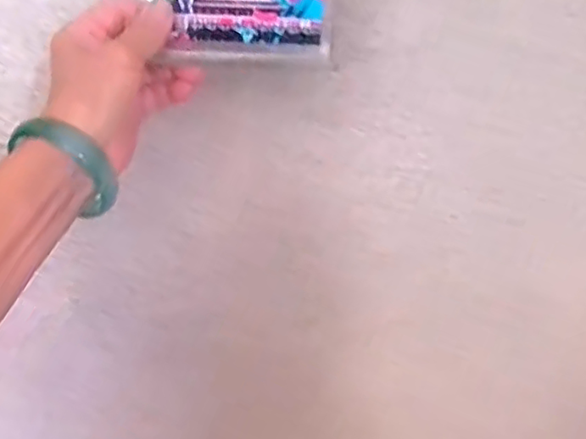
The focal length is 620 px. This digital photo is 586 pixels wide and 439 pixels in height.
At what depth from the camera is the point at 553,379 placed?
2.069 ft

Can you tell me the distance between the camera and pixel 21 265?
30.5cm

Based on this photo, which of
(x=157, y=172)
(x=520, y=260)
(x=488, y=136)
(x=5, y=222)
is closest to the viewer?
(x=5, y=222)

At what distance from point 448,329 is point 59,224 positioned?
375 millimetres

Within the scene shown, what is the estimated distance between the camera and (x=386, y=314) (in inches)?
21.82

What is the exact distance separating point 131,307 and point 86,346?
0.053 m

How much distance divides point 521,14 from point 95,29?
1.026 feet

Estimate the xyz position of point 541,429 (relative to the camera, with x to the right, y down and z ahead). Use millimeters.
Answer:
(245, 207, 646)

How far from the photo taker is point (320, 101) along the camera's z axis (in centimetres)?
46.9

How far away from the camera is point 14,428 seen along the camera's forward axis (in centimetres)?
52.6

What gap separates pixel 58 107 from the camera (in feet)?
1.028

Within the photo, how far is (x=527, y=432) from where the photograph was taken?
0.642 m

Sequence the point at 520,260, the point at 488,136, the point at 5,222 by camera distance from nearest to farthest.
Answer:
the point at 5,222 < the point at 488,136 < the point at 520,260

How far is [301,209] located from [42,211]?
9.49 inches

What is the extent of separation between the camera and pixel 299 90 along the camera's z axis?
1.510ft

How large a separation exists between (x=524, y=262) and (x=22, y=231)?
0.429m

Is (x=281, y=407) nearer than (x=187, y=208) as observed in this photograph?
No

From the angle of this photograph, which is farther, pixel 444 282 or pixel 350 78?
pixel 444 282

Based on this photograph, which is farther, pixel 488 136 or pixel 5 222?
pixel 488 136

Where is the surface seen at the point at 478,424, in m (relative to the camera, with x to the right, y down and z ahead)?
(0.178, 0.197, 0.623)

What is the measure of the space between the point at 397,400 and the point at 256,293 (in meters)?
0.170

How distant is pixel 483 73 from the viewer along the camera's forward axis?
482mm

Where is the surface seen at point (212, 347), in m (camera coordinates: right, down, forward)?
(-0.070, 0.110, 0.535)
